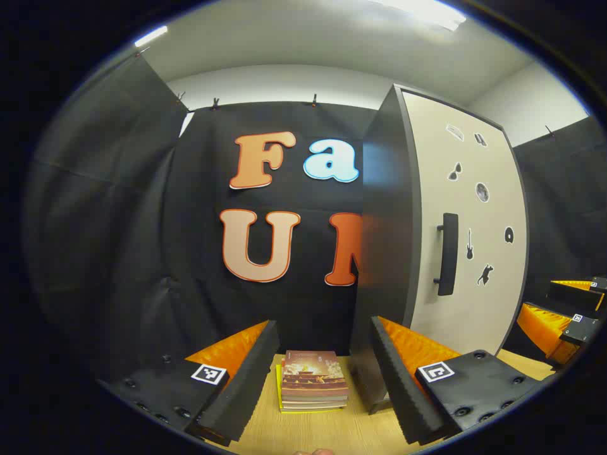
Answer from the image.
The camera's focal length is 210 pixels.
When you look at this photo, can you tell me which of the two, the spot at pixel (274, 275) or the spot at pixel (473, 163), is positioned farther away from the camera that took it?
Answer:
The spot at pixel (274, 275) lies farther out.
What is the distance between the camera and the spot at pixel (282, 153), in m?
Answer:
Around 0.801 m.
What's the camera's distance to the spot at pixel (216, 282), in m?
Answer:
Maybe 0.755 m.
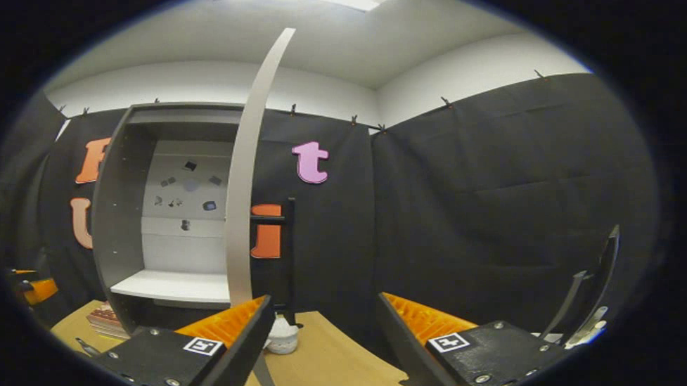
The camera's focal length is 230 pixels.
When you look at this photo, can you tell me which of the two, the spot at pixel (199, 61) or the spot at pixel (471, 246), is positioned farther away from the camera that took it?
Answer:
The spot at pixel (199, 61) lies farther out.
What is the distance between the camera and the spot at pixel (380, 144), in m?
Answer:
Around 1.384 m.
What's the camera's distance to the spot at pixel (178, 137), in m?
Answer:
Maybe 0.636 m.
